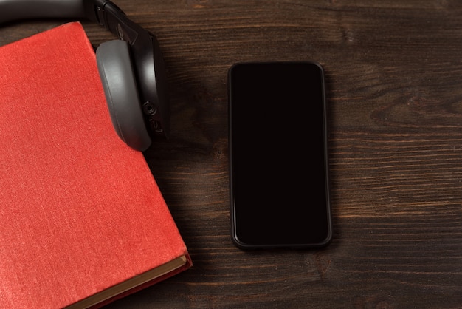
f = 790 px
what length is the headphone ear cup seen at (122,93)
[inches] Number only.
Answer: 3.2
what length is the black smartphone seen at (278,156)
[inches] Number only.
Answer: 5.9
Ignore everything else; how wide is the black smartphone seen at (278,156) (inches)? Number only.
Answer: 3.1
Quick one: depth of the black smartphone seen at (278,156) (inches)? Number only.
Answer: 25.3
How far apart are the black smartphone seen at (278,156) and the headphone ear cup seen at (122,93) in real space, point to point (inches)? Number only.
Answer: 5.6
